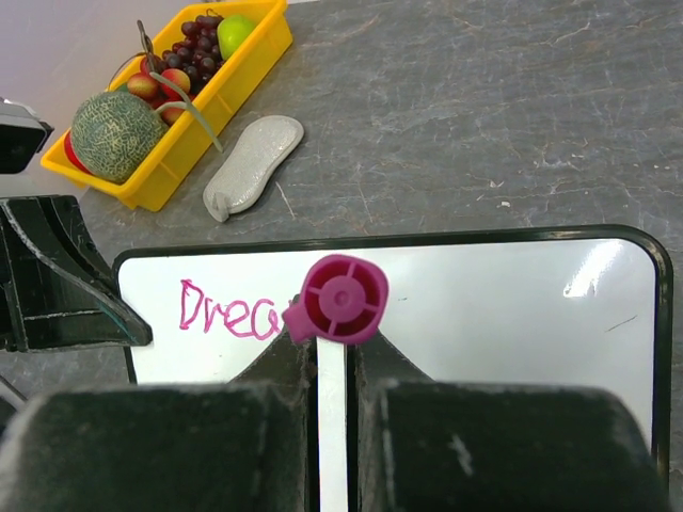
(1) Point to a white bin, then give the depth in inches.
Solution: I can't see the white bin here.
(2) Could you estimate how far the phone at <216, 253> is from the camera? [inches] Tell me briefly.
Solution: I don't see a phone.
(3) Find the board. Give the pixel, then the depth in inches.
Solution: <512, 309>, 7.2 in
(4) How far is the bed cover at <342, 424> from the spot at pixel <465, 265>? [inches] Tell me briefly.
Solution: I don't see any bed cover in this image.
(5) Between the spot at pixel <549, 122> and the spot at pixel <533, 261>, which is at greater depth? Tell me briefly.
Solution: Farther: the spot at pixel <549, 122>
